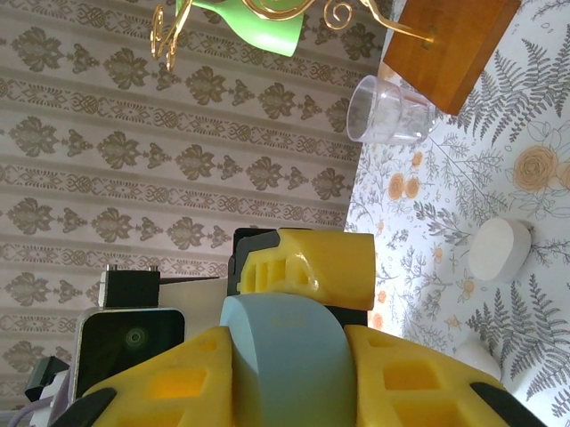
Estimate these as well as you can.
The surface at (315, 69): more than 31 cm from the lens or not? yes
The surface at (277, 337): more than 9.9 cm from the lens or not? no
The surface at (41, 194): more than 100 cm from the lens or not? no
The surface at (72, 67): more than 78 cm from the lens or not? no
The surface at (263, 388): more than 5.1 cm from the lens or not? yes
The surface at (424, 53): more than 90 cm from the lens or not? no
